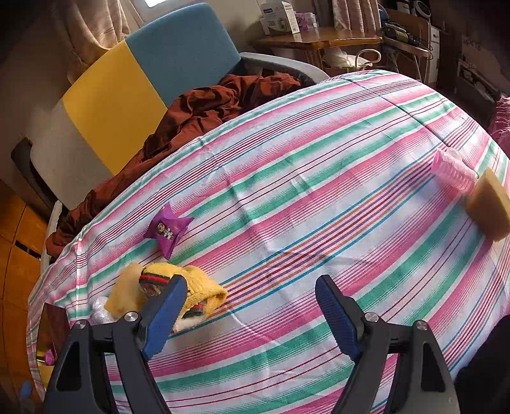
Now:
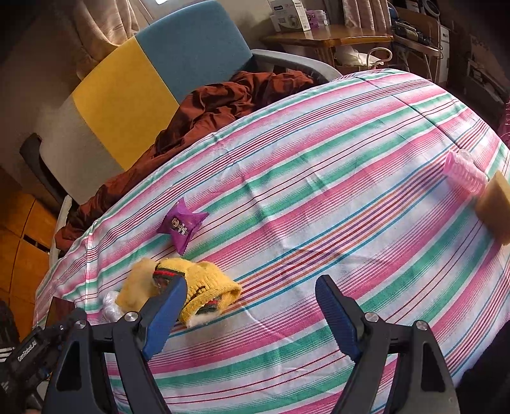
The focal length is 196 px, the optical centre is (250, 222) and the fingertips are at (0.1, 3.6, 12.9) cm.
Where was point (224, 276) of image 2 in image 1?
[209, 280]
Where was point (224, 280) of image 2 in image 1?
[210, 284]
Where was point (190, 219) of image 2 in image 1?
[176, 224]
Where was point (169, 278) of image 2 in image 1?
[154, 283]
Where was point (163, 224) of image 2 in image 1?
[149, 229]
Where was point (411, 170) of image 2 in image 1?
[398, 169]
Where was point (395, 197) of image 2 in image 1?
[381, 197]
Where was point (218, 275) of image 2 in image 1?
[204, 280]
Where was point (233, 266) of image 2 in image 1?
[218, 270]
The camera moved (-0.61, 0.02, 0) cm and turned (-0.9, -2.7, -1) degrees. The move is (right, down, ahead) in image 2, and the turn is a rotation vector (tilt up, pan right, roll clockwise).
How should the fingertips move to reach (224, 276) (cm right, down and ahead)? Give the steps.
In image 1: (209, 280)
Lens distortion: small
Without the rotation = (209, 280) rotated by (0.9, 2.7, 1) degrees = (218, 276)
Shift in x = 218 - 224 = -6 px, too small to triangulate
Estimated depth ≈ 16.7 cm
Right of the camera ≈ -2.4 cm
Down from the camera ≈ 4.8 cm
From the fingertips = (right, down, depth) - fingertips = (-2.4, 4.8, 16.7) - (0.1, 3.6, 12.9) = (-2.5, 1.2, 3.8) cm
Between the fingers? no
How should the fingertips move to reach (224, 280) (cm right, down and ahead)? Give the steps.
In image 1: (210, 284)
Lens distortion: small
Without the rotation = (210, 284) rotated by (0.9, 2.7, 1) degrees = (219, 280)
Shift in x = 219 - 224 = -5 px, too small to triangulate
Estimated depth ≈ 16.3 cm
Right of the camera ≈ -2.2 cm
Down from the camera ≈ 5.0 cm
From the fingertips = (right, down, depth) - fingertips = (-2.2, 5.0, 16.3) - (0.1, 3.6, 12.9) = (-2.3, 1.4, 3.4) cm
Between the fingers? no
